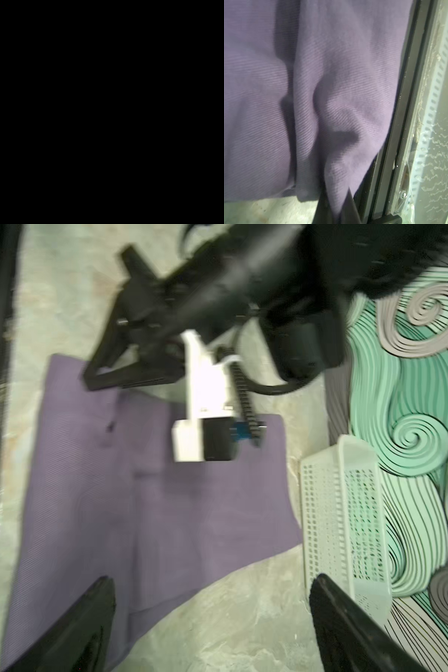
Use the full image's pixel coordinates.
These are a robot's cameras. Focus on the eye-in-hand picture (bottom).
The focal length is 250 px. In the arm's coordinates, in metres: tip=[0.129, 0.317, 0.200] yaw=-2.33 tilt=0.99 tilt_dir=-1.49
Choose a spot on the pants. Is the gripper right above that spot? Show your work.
Pants: pixel (153, 514)
Spot straight below the gripper: (56, 537)
Error right in the picture ≈ 0.100 m
Error up in the picture ≈ 0.018 m
Picture right, in the arm's axes = (cos(yaw), sin(yaw)) = (cos(-2.33), sin(-2.33)) = (-0.688, -0.725)
Picture up, in the arm's axes = (-sin(yaw), cos(yaw)) = (0.725, -0.688)
Move = error right × picture right + error up × picture up = 0.100 × (-0.688, -0.725) + 0.018 × (0.725, -0.688) = (-0.056, -0.085) m
Target = tip + move = (0.129, 0.317) + (-0.056, -0.085) = (0.073, 0.232) m
Distance to move = √((-0.056)² + (-0.085)²) = 0.102 m
Lined up (within 0.02 m)? 0.102 ≥ 0.02, so no
